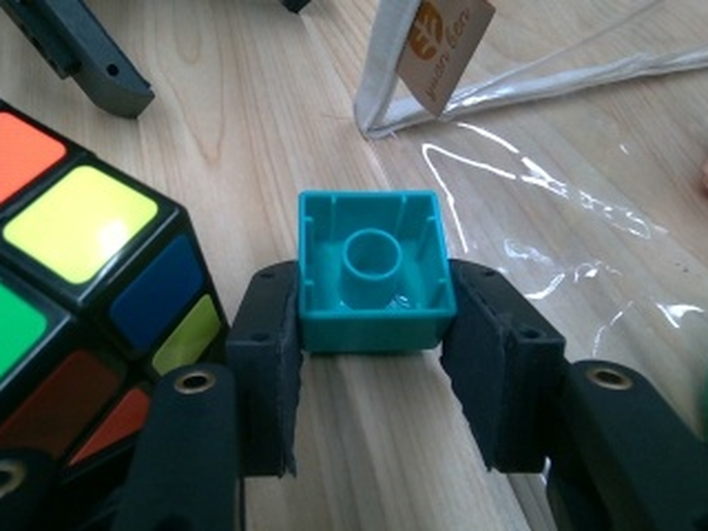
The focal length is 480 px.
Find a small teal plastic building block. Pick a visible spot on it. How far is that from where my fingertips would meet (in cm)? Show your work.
Where the fingertips would meet: pixel (371, 293), depth ≈ 11.2 cm
Small teal plastic building block: pixel (346, 220), depth ≈ 10.1 cm
Forward = object depth - fingertip depth = 10.1 - 11.2 = -1.1 cm
Right of the fingertips ≈ -0.6 cm
Down from the fingertips ≈ -1.6 cm
Straight-line distance = √(forward² + right² + down²) = √((-1.1)² + (-0.6)² + (-1.6)²) = 2.0 cm
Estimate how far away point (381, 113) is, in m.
0.143
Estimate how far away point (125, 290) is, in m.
0.060
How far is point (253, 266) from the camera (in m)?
0.125
